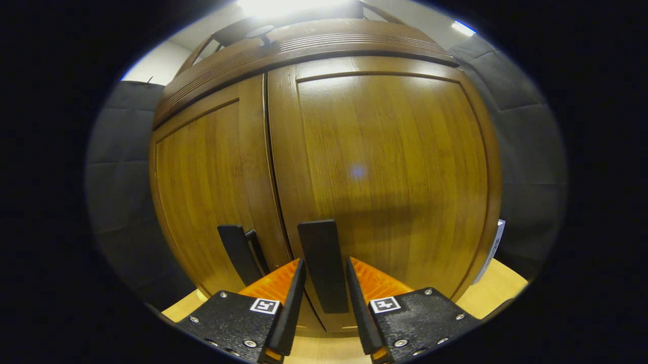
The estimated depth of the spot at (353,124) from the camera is 14 cm.
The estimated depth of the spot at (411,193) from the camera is 14 cm.
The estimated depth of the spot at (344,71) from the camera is 13 cm.
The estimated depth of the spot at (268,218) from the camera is 15 cm.
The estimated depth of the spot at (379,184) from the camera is 14 cm.
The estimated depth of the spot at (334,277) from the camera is 13 cm.
